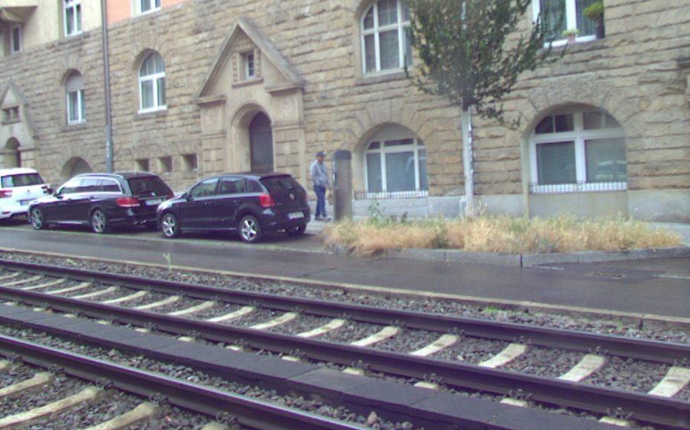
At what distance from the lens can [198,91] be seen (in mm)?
22445

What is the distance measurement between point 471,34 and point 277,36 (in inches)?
338

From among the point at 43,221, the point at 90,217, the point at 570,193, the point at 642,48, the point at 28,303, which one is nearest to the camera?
the point at 28,303

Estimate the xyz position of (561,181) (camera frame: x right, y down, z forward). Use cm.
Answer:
(470, -73, 1673)

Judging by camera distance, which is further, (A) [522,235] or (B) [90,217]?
(B) [90,217]

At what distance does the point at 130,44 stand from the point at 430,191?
40.8 ft

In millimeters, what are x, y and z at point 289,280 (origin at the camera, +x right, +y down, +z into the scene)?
(-713, 795, 9506)

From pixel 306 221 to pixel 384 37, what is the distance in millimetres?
5732

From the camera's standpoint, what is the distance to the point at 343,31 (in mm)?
19224

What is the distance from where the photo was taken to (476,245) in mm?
12250

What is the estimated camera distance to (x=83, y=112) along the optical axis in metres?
27.5

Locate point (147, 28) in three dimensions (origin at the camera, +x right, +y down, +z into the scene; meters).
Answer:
(-6.52, -5.97, 24.04)

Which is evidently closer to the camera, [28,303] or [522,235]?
[28,303]

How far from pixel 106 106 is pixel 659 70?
17913mm

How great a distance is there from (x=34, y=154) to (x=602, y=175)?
21.4 m

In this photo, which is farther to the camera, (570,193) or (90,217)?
(90,217)

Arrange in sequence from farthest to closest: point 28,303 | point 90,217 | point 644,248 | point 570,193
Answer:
1. point 90,217
2. point 570,193
3. point 644,248
4. point 28,303

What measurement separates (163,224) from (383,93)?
6217 mm

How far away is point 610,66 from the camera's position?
50.2ft

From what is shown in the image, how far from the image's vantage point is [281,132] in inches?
809

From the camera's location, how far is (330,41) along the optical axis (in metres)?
19.5

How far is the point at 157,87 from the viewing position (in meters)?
24.6

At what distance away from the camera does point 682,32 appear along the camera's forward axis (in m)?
14.5
